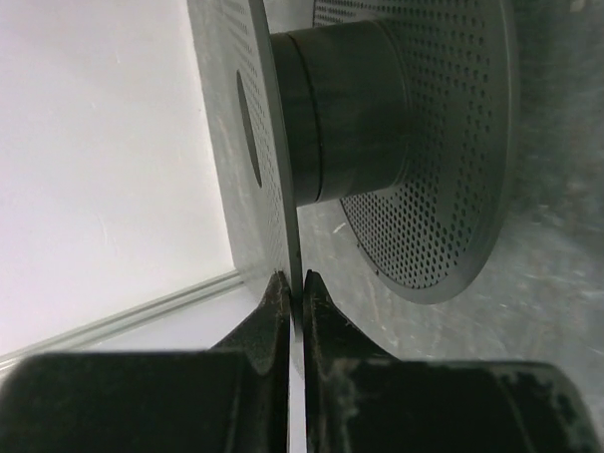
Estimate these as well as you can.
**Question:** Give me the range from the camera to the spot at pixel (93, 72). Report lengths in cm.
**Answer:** Looks like 53.5 centimeters.

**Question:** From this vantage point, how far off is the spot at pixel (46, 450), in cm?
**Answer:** The depth is 2.9 centimeters.

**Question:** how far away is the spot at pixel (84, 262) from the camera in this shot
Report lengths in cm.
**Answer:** Roughly 68.6 centimeters.

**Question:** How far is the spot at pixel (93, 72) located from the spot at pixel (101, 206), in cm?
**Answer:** Best guess: 21.3 centimeters.

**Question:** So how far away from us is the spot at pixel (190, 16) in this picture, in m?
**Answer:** That's 0.509 meters.

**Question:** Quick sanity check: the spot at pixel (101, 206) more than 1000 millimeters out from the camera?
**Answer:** no

